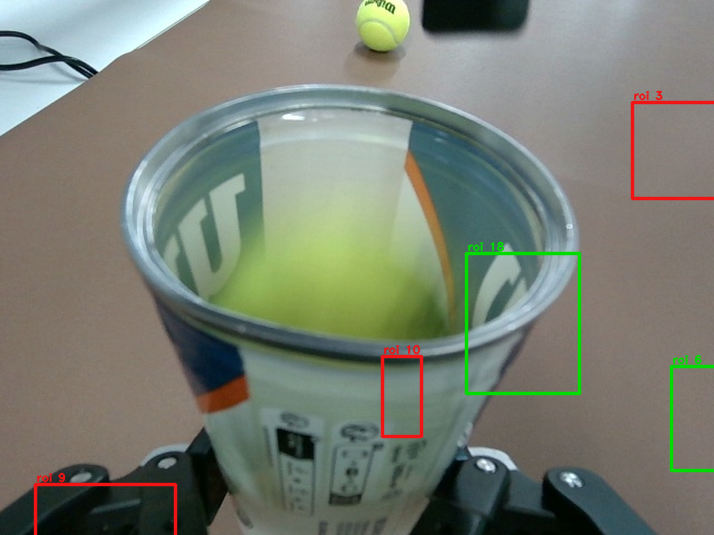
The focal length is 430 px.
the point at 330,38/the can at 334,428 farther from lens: the point at 330,38
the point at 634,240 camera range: 37 centimeters
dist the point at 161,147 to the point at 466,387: 9 centimeters
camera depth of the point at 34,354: 27 centimeters
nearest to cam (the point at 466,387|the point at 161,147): the point at 466,387
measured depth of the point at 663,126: 49 centimeters
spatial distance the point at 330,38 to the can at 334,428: 62 centimeters
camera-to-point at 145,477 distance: 11 centimeters
